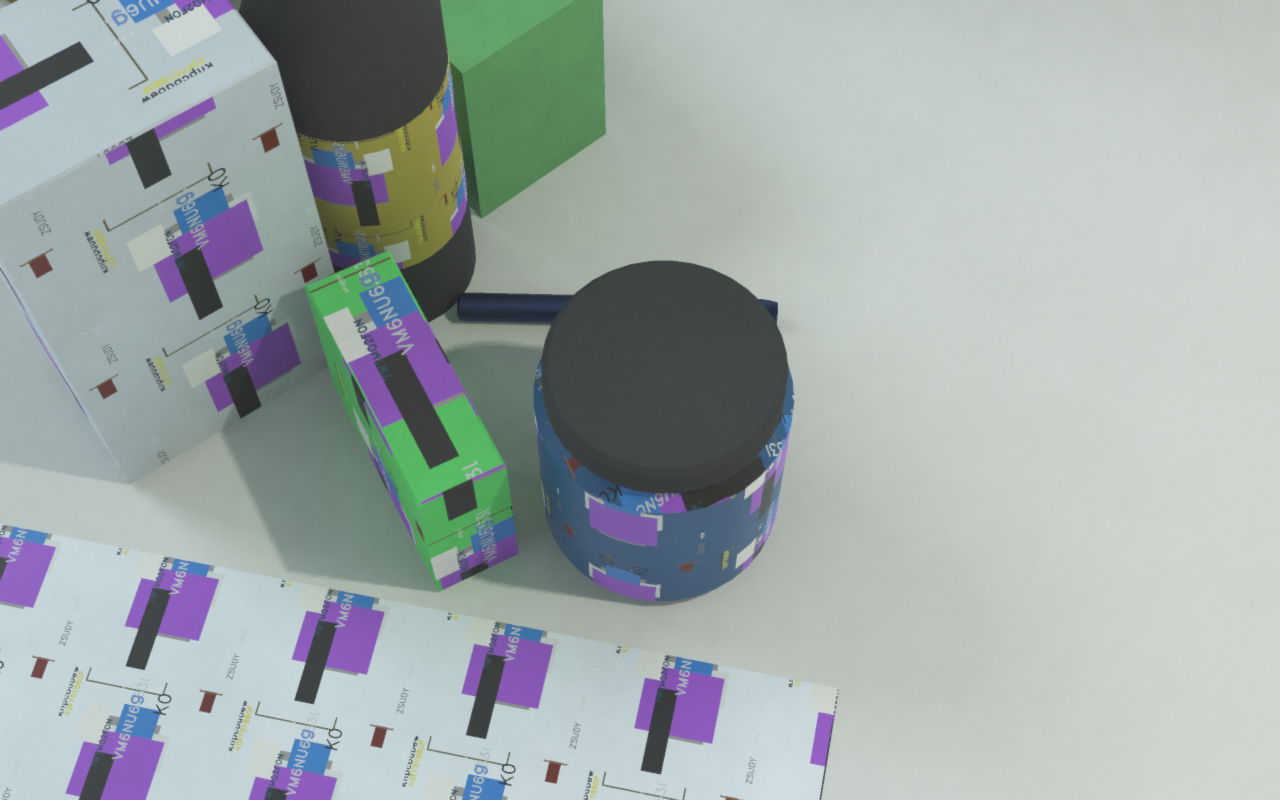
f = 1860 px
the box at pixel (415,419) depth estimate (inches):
22.2
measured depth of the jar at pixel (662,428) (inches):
21.0
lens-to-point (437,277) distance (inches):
25.2
